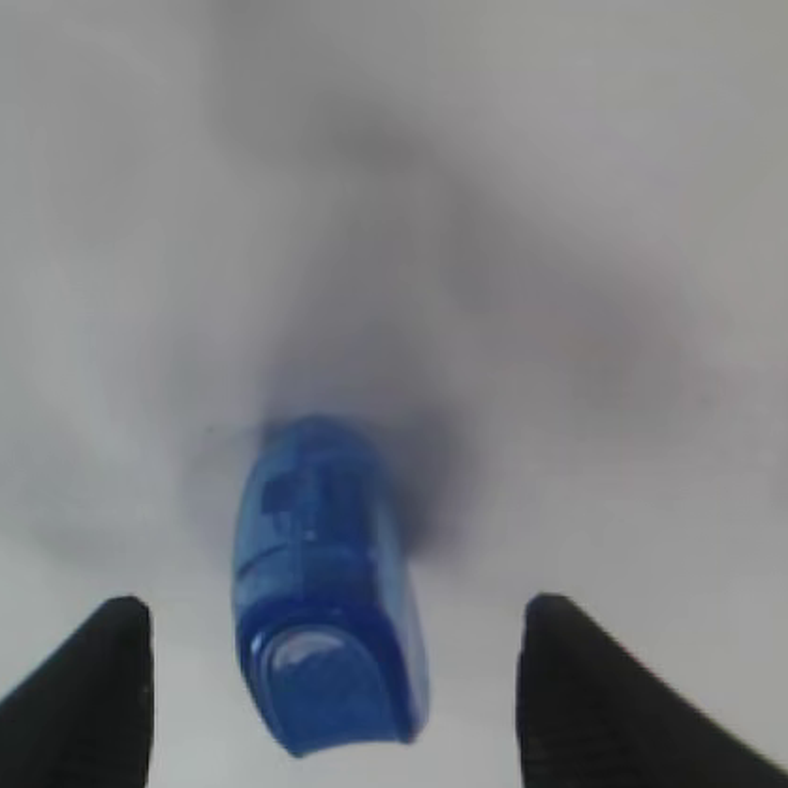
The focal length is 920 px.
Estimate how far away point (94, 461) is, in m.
0.13
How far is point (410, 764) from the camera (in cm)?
16.3
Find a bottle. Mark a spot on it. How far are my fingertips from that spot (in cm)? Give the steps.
Where the fingertips would meet: at (336, 664), depth ≈ 12.0 cm
Bottle: at (328, 634), depth ≈ 9.8 cm
Forward = object depth - fingertip depth = 9.8 - 12.0 = -2.2 cm
Right of the fingertips ≈ -0.1 cm
Down from the fingertips ≈ -0.9 cm
Distance = sqrt(forward^2 + right^2 + down^2) = sqrt((-2.2)^2 + (-0.1)^2 + (-0.9)^2) = 2.4 cm
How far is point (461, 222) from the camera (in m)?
0.11
